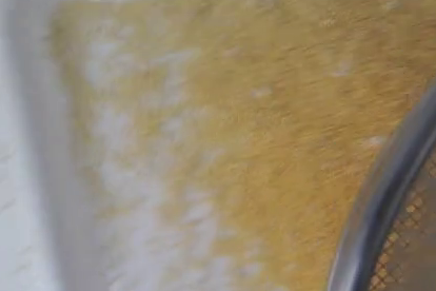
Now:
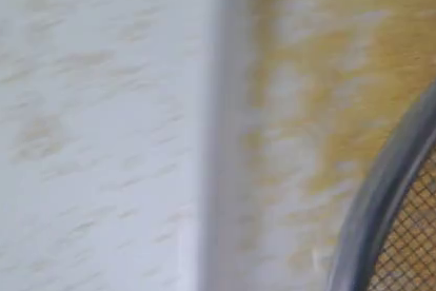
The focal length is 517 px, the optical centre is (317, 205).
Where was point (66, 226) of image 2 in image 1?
out of view
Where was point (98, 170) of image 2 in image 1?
out of view
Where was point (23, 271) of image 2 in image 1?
out of view
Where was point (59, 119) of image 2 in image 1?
out of view
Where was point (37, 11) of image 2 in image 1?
out of view
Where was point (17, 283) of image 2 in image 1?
out of view
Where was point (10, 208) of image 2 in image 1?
out of view
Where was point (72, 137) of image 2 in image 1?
out of view
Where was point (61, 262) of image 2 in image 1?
out of view
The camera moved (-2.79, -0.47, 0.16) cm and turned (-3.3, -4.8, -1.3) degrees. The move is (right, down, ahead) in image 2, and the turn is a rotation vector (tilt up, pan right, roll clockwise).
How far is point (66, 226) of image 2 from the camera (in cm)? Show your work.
Match in image 1: out of view, so can't triangulate
Estimated depth: about 20.3 cm
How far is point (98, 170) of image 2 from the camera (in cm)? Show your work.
Match in image 1: out of view, so can't triangulate
Estimated depth: about 20.1 cm
